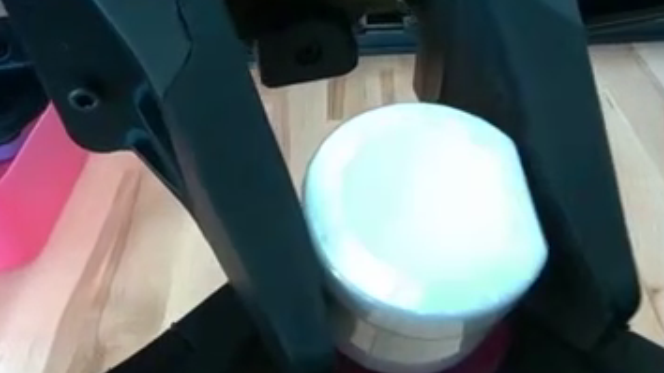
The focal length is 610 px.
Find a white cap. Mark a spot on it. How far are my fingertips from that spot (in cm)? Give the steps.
Where the fingertips would meet: pixel (382, 278), depth ≈ 11.0 cm
White cap: pixel (419, 203), depth ≈ 6.4 cm
Ahead = object depth - fingertip depth = 6.4 - 11.0 = -4.6 cm
Right of the fingertips ≈ 0.0 cm
Down from the fingertips ≈ -1.6 cm
Straight-line distance = sqrt(ahead^2 + right^2 + down^2) = sqrt((-4.6)^2 + 0.0^2 + (-1.6)^2) = 4.9 cm
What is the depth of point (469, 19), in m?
0.087
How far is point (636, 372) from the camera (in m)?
0.064
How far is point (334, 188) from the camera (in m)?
0.065
